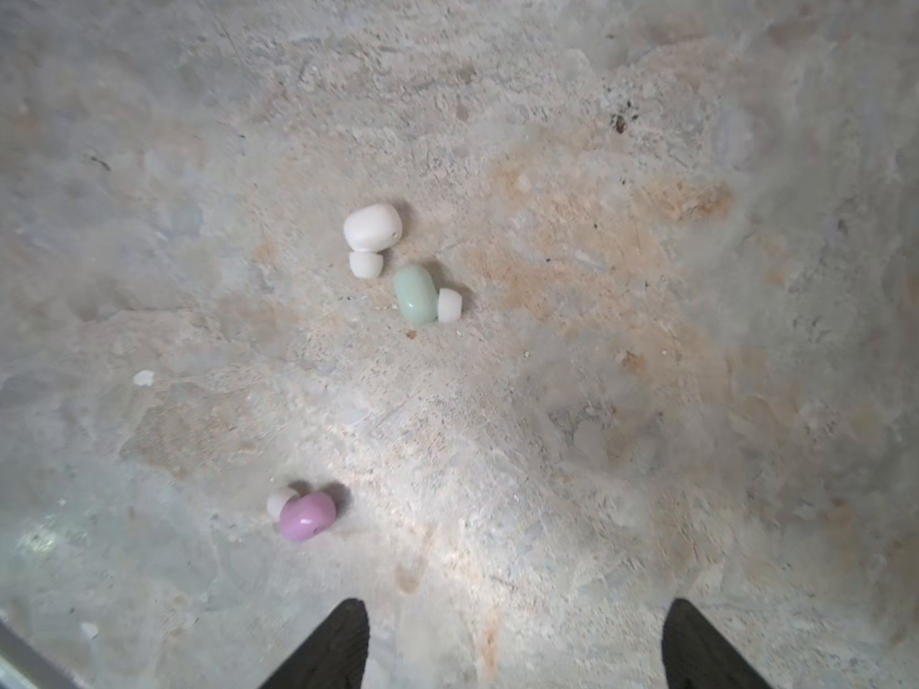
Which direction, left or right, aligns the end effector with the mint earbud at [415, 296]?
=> Left, that's it.
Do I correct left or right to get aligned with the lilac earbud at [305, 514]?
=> Left!
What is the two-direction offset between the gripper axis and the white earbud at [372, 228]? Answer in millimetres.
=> Move the gripper 52 mm left and 67 mm up.
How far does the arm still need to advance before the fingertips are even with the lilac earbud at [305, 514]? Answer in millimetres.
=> About 59 mm along the axis.
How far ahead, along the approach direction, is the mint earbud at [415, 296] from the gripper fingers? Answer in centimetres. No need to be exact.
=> Around 9 cm forward.
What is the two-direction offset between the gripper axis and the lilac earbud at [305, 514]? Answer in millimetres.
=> Move 80 mm left and 27 mm down.
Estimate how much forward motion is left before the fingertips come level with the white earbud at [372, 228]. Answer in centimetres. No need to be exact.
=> It's 10 cm.
